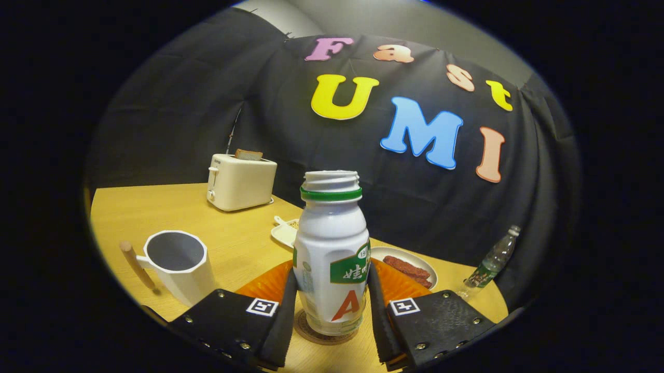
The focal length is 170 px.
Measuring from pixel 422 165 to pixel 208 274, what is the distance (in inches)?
28.87

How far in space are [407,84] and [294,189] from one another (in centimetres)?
82.7

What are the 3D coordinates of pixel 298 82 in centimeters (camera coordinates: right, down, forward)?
(-22.9, -77.0, 79.9)

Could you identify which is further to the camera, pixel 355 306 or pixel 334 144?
pixel 334 144

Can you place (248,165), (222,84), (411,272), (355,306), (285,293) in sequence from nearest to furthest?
1. (285,293)
2. (355,306)
3. (411,272)
4. (248,165)
5. (222,84)

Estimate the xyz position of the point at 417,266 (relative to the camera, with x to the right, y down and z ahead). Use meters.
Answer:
(0.182, 0.187, 0.316)

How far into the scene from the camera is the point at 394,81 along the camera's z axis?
619mm

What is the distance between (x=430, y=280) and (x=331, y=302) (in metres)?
0.28

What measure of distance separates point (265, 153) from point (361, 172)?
0.57 metres

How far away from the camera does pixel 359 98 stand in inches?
27.07

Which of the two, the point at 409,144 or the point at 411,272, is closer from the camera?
the point at 411,272

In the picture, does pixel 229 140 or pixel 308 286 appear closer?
pixel 308 286

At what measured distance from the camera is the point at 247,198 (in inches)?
18.48

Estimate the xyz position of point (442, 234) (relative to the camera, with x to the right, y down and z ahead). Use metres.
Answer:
(0.461, 0.206, 0.616)

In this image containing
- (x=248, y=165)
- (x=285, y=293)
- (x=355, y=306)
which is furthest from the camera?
(x=248, y=165)

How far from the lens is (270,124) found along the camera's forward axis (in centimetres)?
87.3

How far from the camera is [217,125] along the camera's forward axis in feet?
2.76

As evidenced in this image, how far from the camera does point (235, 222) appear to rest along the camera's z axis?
0.37 m

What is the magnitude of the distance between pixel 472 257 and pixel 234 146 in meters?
1.59

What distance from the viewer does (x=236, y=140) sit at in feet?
3.19

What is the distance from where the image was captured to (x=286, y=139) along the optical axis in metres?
0.84

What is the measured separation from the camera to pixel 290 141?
0.83m

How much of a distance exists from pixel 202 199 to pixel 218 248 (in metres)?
0.29
